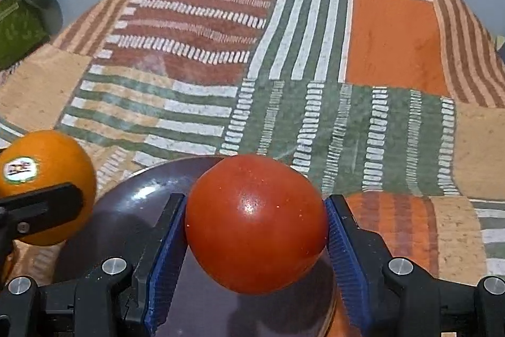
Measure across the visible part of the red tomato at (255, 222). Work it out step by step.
True span ≈ 4.4 cm
Edge pixels: (206, 272), (302, 175)
Apparent span = sqrt((302 - 206)^2 + (272 - 175)^2) = 136 px
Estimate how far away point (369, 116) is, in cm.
29.2
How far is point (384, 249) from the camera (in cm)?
8.0
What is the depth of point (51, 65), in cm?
37.1
